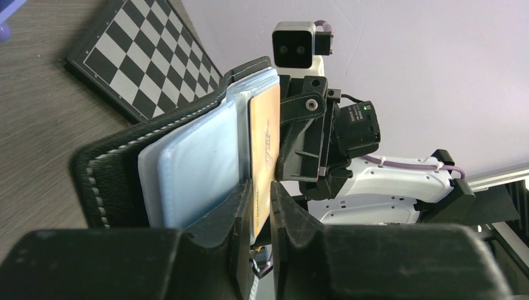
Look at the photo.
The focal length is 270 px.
Query: A person stands in front of the camera, facing it. Which of their hands, right or left, is farther from the black card holder near column 103, row 162?
Result: left
Query: To get the black card holder near column 103, row 162 more centred, should the arm rotate the camera a bit right?
Result: no
